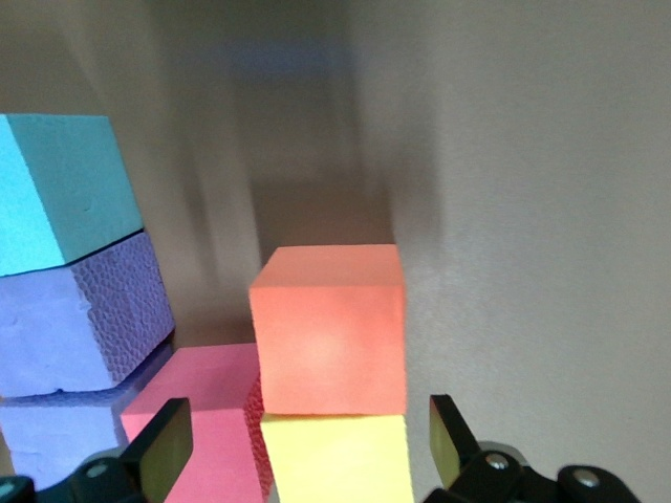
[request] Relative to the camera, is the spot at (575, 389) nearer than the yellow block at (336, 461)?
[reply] no
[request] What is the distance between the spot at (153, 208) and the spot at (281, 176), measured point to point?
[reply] They're about 7.2 cm apart.
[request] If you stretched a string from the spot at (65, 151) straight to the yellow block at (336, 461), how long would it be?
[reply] I'd say 17.7 cm.
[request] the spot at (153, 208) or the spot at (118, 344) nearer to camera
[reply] The spot at (118, 344) is in front.
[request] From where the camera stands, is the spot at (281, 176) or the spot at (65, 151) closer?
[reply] It looks like the spot at (65, 151) is nearer.
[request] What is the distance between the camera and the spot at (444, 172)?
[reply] 19.8 cm, roughly.
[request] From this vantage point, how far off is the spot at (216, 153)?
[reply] Approximately 20.4 cm.
